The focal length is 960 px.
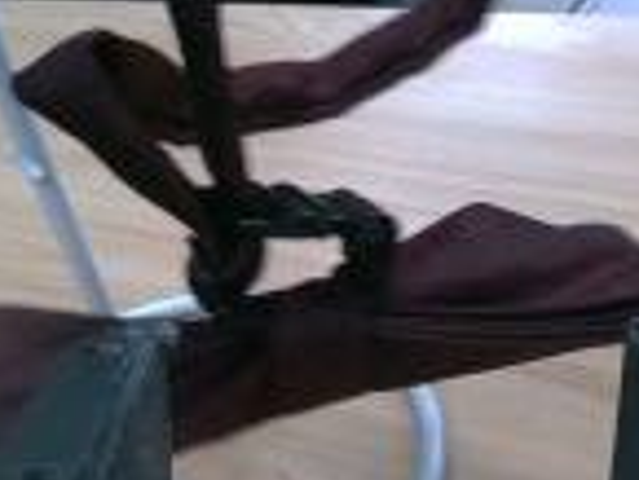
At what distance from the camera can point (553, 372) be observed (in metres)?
0.237

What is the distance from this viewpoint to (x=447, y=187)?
1.022 ft

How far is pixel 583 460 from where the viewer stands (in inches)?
8.41

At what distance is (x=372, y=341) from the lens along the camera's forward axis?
140mm

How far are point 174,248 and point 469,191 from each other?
0.317ft

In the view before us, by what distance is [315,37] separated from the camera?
1.393 feet

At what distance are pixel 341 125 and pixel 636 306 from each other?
23.1 centimetres

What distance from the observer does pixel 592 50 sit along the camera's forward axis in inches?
14.34

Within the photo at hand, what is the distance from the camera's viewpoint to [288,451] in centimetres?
23.4

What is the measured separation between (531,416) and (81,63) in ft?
0.487

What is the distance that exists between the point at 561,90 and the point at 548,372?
14.1cm

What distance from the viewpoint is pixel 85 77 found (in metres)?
0.119

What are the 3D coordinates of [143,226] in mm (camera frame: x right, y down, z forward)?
(-60, -4, 328)

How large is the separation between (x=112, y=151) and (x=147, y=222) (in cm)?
22.9

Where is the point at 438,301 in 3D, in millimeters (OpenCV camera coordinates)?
(17, 9, 135)

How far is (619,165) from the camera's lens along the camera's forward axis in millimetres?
303

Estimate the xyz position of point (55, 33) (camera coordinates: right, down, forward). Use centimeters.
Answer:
(-13.2, -10.3, 49.4)
